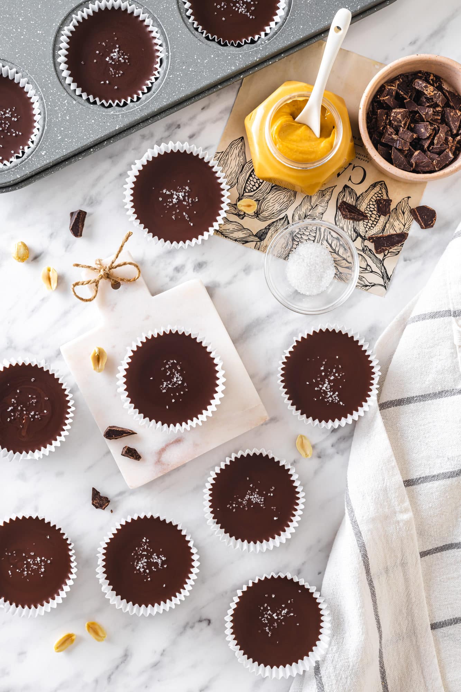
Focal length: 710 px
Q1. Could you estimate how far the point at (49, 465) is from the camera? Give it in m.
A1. 0.48m

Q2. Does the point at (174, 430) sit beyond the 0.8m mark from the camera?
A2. nope

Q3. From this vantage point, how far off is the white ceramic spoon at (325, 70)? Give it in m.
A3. 0.42m

